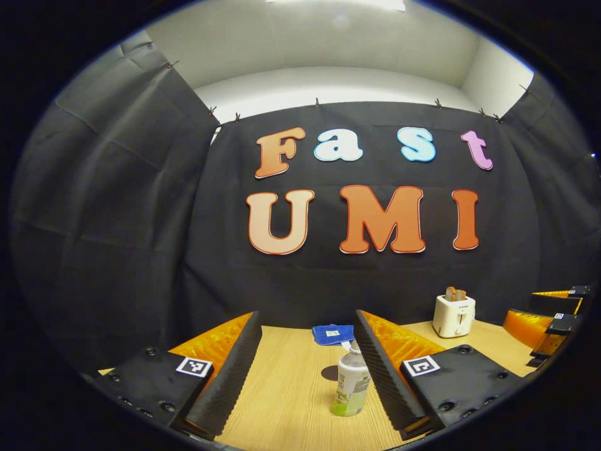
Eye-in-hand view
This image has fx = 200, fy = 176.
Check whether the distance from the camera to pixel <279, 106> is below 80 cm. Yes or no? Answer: no
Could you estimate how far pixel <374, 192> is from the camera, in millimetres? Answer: 790 mm
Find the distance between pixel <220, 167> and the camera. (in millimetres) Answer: 1000 mm
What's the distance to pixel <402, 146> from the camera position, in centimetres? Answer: 82 cm
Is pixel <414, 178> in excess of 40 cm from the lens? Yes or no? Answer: yes
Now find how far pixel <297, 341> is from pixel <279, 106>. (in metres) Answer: 1.52 m
